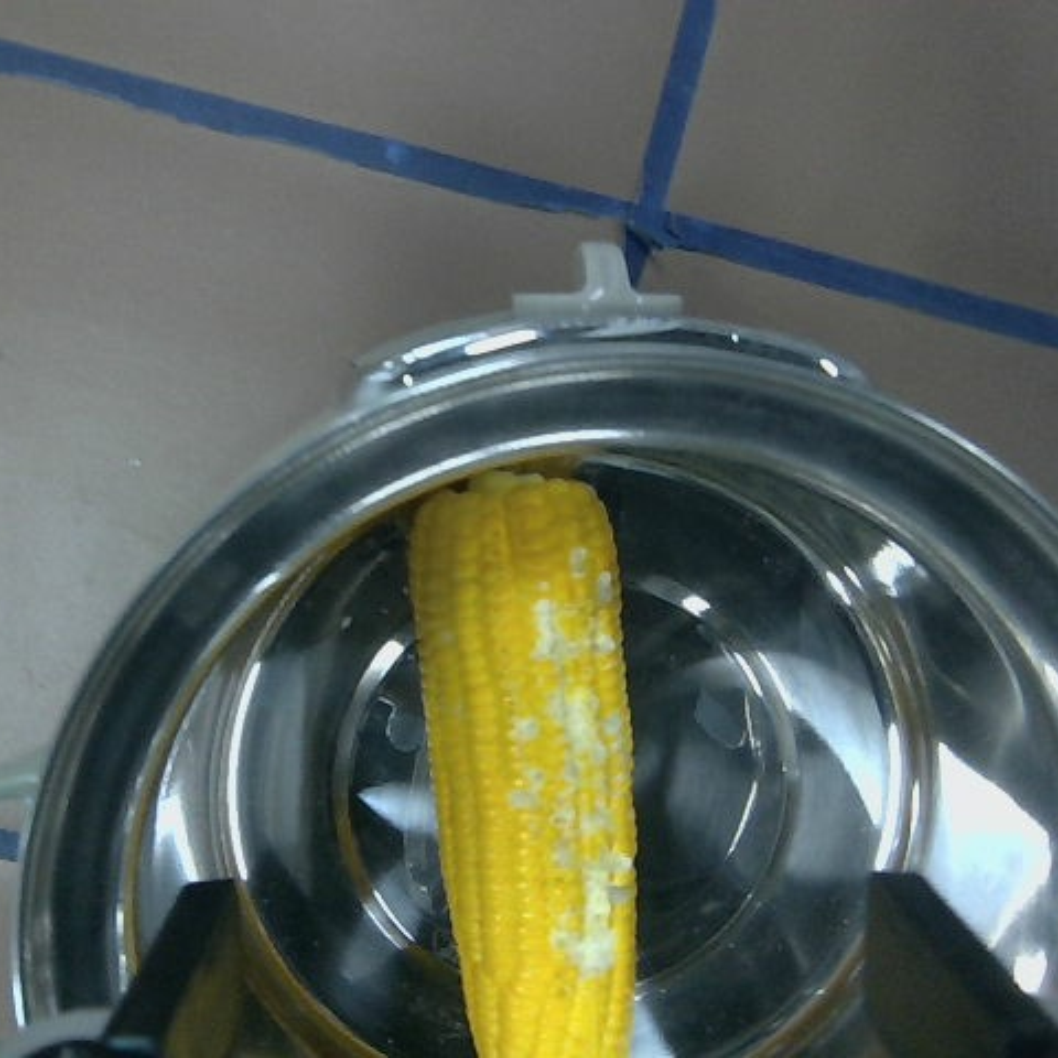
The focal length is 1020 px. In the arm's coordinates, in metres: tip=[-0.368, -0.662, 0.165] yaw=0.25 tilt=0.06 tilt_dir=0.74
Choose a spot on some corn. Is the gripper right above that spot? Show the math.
Corn: pixel (514, 578)
Spot straight below the gripper: (503, 755)
Error right in the image ≈ 0.003 m
Error up in the image ≈ 0.040 m
Image right, in the arm's axes = (cos(yaw), sin(yaw)) = (cos(0.25), sin(0.25)) = (0.969, 0.247)
Image up, in the arm's axes = (-sin(yaw), cos(yaw)) = (-0.247, 0.969)
Move = error right × image right + error up × image up = 0.003 × (0.969, 0.247) + 0.040 × (-0.247, 0.969) = (-0.007, 0.040) m
Target = tip + move = (-0.368, -0.662) + (-0.007, 0.040) = (-0.375, -0.622) m
Length of the move = √((-0.007)² + 0.040²) = 0.041 m
Lined up (within 0.02 m)? 0.041 ≥ 0.02, so no
